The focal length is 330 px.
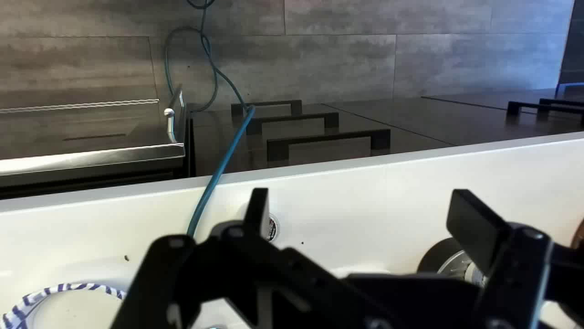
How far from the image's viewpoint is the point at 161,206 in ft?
1.27

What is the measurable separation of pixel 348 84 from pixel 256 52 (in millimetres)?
391

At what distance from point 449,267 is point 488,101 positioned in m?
0.89

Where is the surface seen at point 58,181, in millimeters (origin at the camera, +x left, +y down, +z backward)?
(288, 19, -410)

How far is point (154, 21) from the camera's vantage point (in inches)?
43.68

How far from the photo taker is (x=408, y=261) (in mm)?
534

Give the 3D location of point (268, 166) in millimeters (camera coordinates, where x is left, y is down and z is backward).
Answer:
(38, 0, -510)

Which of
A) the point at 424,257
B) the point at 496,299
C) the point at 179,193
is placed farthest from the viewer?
the point at 424,257

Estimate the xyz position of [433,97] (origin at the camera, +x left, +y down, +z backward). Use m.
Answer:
(-0.583, -0.286, -1.404)

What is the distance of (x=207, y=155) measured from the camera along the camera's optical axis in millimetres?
585

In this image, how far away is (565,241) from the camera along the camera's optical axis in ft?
2.05

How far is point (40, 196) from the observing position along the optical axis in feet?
1.23

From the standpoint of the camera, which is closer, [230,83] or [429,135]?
[429,135]

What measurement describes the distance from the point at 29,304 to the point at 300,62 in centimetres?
111.2

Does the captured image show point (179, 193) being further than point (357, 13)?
No

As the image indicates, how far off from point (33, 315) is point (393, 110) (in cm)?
98.2

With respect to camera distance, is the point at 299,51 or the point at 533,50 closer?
the point at 299,51

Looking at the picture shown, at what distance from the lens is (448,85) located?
4.874 feet

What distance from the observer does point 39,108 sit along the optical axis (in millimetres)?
1089

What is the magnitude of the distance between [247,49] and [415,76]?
721mm

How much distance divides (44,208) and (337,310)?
1.288 ft

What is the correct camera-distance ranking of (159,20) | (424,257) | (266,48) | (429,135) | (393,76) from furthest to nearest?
1. (393,76)
2. (266,48)
3. (159,20)
4. (429,135)
5. (424,257)

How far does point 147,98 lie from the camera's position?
3.840 feet
